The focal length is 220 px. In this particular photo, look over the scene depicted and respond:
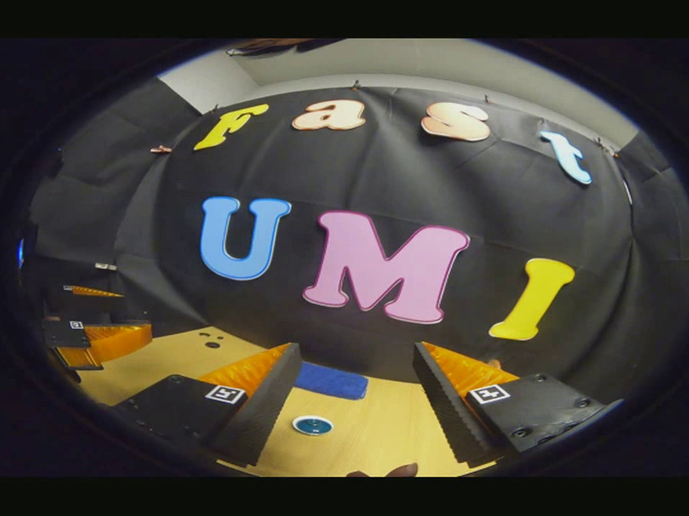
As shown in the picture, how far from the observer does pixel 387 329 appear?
0.53 m

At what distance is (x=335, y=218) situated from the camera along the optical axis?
52.9cm

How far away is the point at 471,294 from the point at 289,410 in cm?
59.4

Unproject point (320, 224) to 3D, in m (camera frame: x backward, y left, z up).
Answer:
(-0.539, 0.061, 0.095)

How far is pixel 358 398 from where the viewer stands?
520 millimetres

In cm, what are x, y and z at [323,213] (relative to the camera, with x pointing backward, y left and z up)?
(-53.8, 5.4, 12.6)

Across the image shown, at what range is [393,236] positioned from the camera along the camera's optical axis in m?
0.51

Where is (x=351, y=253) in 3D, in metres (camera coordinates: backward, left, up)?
(-0.526, -0.016, 0.013)

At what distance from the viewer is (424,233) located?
1.597 feet

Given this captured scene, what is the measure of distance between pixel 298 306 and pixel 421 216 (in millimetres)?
414

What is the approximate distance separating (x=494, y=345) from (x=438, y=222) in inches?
16.80

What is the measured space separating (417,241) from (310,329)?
1.281ft

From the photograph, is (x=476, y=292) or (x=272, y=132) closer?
(x=476, y=292)

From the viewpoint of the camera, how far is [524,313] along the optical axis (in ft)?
1.39

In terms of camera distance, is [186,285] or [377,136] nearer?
[377,136]

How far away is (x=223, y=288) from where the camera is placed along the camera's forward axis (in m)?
0.63

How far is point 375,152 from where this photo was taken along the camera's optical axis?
501mm

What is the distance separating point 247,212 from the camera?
1.936 ft

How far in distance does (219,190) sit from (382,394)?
0.94 metres

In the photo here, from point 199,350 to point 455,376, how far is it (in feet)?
2.77

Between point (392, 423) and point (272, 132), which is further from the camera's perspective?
point (272, 132)
